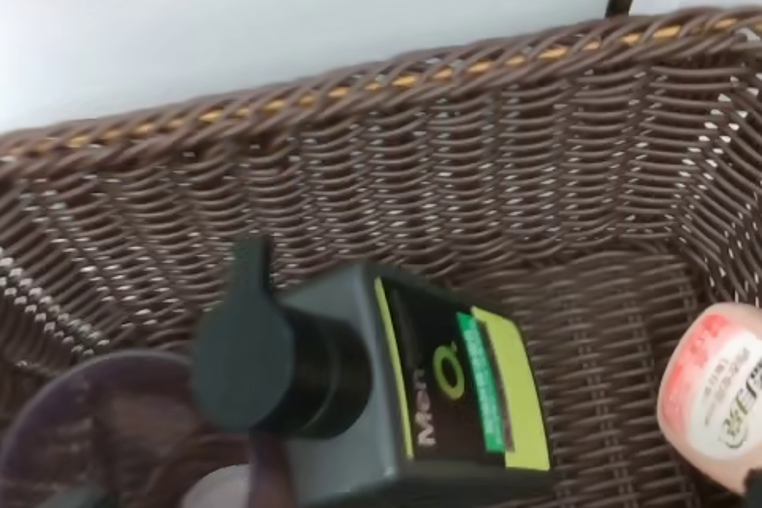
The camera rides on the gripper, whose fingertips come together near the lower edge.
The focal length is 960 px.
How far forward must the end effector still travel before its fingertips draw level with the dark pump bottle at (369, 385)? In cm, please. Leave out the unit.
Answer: 11.1
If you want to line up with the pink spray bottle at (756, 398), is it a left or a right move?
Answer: right
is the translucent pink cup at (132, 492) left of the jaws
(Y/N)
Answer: Y
